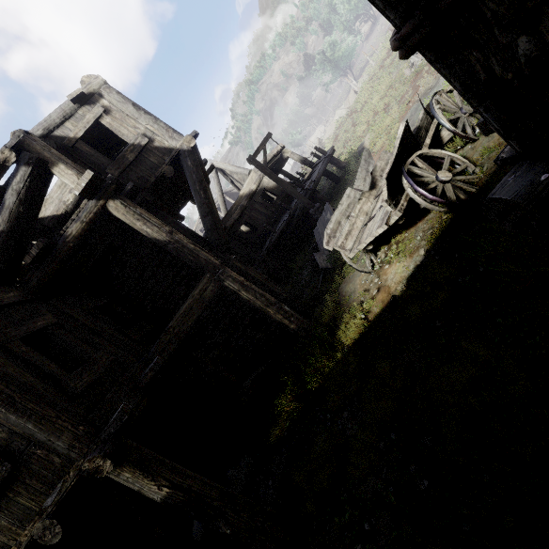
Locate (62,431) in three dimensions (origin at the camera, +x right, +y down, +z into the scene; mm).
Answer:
(-2596, 1921, 3748)

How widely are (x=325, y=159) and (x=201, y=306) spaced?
13561 mm

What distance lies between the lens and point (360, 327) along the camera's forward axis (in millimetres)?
5398

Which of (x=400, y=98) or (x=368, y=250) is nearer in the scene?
(x=368, y=250)

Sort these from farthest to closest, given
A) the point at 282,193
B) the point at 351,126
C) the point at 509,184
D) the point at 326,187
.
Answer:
the point at 351,126
the point at 326,187
the point at 282,193
the point at 509,184

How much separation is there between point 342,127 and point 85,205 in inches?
1035

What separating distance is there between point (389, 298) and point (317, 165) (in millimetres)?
15304

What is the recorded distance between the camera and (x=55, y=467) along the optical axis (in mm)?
3814

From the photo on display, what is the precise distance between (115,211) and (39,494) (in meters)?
4.59

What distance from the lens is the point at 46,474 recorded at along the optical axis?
12.5ft

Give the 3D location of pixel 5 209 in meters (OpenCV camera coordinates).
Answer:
(-5.00, -1.21, 5.64)

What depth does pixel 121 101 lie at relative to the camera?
7958mm

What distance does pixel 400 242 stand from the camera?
216 inches

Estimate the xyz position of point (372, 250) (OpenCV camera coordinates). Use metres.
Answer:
(2.09, -0.51, 6.35)

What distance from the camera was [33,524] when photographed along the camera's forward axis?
145 inches

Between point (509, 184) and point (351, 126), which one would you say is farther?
point (351, 126)

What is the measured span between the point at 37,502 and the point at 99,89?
8878 mm

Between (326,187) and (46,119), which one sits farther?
(326,187)

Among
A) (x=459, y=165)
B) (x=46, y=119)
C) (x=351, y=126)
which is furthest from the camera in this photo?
(x=351, y=126)

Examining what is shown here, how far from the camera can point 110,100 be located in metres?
7.95

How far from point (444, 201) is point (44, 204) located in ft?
38.3

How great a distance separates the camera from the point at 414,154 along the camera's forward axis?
4424 mm

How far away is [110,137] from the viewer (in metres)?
9.80
